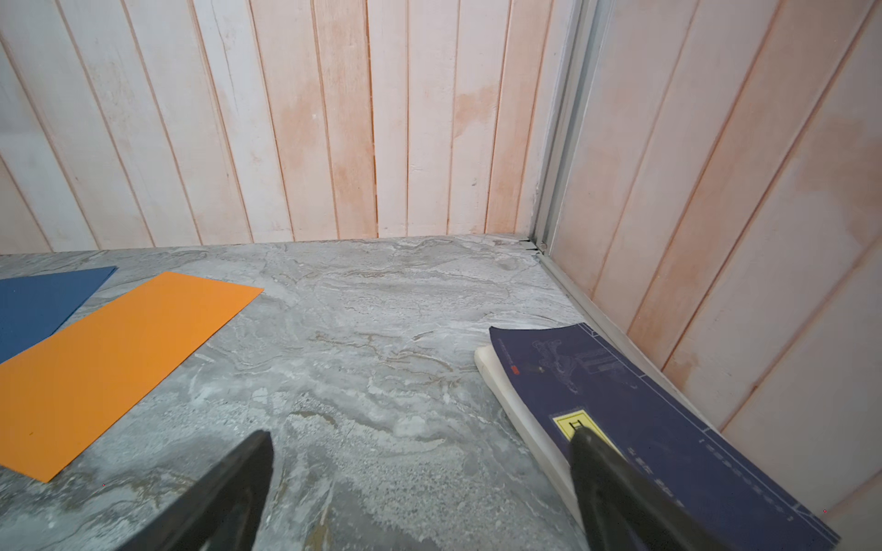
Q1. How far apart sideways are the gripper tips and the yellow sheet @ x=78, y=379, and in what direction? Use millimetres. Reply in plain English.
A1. 298 mm to the left to line up with the yellow sheet.

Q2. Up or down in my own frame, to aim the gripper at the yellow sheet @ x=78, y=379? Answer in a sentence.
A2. In the end effector's frame, pointing straight at the yellow sheet @ x=78, y=379 requires the gripper to move down.

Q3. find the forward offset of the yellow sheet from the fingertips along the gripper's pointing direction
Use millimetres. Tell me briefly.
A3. Estimated 132 mm.

